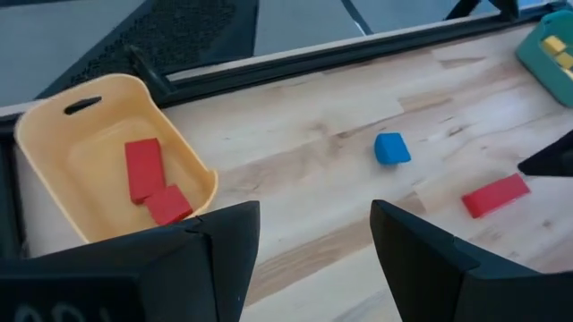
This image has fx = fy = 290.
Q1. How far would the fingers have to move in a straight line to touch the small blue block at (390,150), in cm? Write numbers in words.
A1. twenty-six centimetres

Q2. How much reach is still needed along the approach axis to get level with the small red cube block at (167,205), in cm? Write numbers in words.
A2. thirteen centimetres

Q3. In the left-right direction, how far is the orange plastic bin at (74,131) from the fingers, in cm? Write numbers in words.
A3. twenty-one centimetres to the left

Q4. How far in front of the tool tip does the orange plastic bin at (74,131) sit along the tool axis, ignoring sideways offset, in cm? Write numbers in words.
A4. seventeen centimetres

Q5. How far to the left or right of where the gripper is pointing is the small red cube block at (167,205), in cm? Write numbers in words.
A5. twelve centimetres to the left

